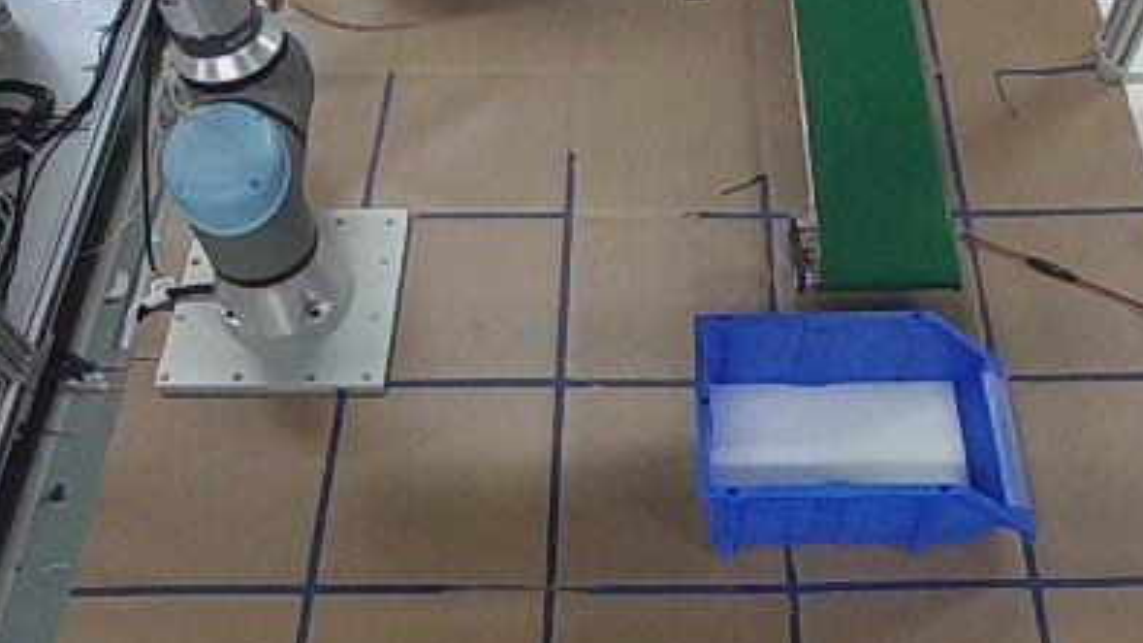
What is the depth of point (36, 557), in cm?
195.1
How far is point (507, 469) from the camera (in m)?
1.126
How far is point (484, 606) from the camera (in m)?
1.055
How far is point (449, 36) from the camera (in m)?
1.455
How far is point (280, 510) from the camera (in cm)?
111.1
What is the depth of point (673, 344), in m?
1.200
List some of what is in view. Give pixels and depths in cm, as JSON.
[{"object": "white foam pad right bin", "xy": [757, 432], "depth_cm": 111.2}, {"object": "green conveyor belt", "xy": [879, 208], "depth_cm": 121.3}, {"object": "red black conveyor wire", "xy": [1042, 266], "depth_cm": 125.5}]
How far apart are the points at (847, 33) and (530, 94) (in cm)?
41.2
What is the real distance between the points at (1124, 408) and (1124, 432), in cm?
2.8
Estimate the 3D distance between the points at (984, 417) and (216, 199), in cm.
78.0
